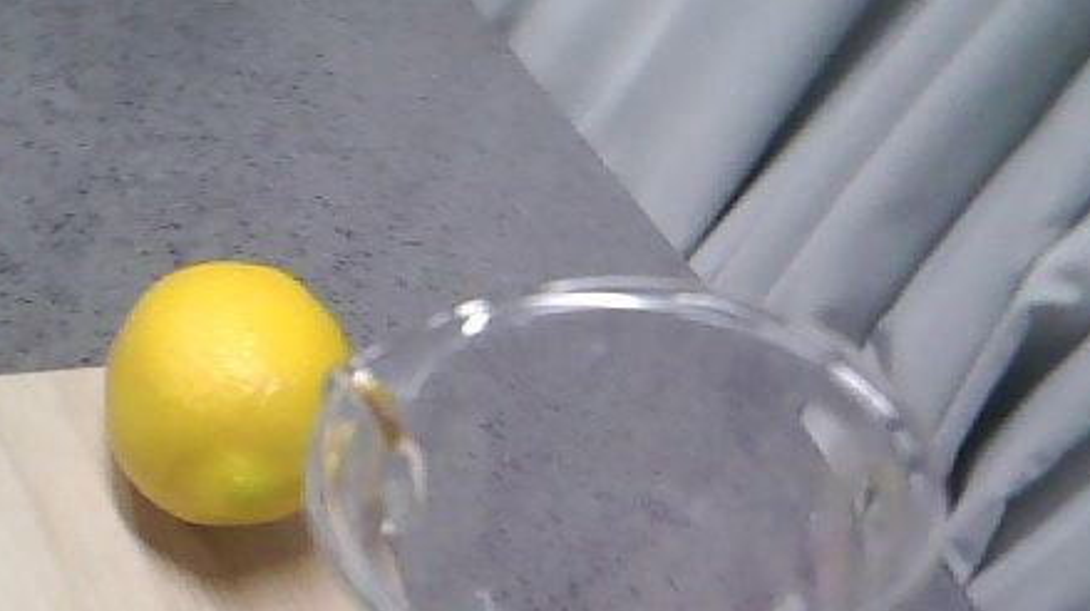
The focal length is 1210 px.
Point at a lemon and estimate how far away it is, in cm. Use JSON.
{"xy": [227, 346], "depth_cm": 30.6}
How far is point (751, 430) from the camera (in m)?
0.113
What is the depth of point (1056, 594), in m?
0.562
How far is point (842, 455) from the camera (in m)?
0.110
